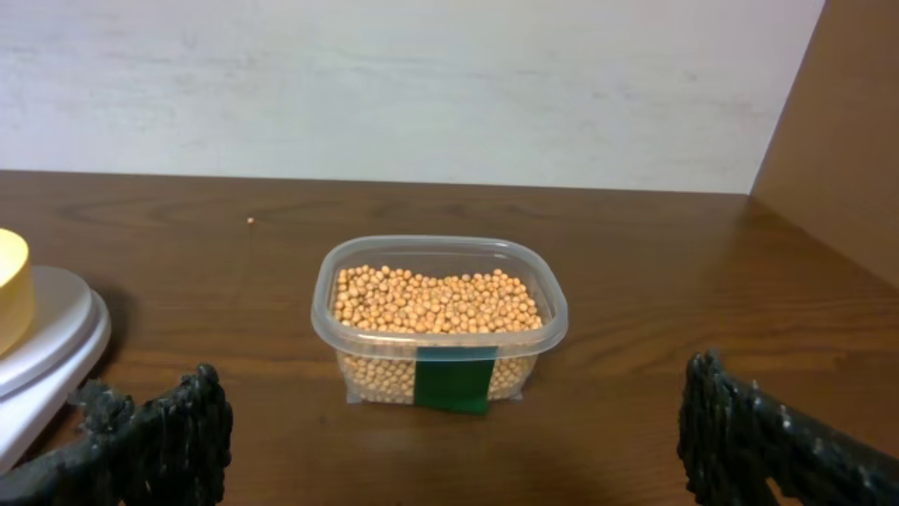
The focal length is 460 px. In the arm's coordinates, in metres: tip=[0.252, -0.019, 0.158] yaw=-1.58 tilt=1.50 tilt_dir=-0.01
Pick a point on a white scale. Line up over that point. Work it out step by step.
White scale: at (45, 367)
Going straight down, the gripper lands: below the image
Gap right in the image ≈ -0.228 m
Gap up in the image ≈ 0.131 m
Image right, in the arm's axes = (cos(yaw), sin(yaw)) = (cos(-1.58), sin(-1.58)) = (-0.009, -1.000)
Image up, in the arm's axes = (-sin(yaw), cos(yaw)) = (1.000, -0.009)
Move = gap right · image right + gap up · image up = -0.228 · (-0.009, -1.000) + 0.131 · (1.000, -0.009) = (0.133, 0.227) m
Goal = tip + move = (0.252, -0.019) + (0.133, 0.227) = (0.385, 0.208) m
Distance to move = √(0.133² + 0.227²) = 0.263 m
Lined up already (within 0.02 m)? 0.263 ≥ 0.02, so no
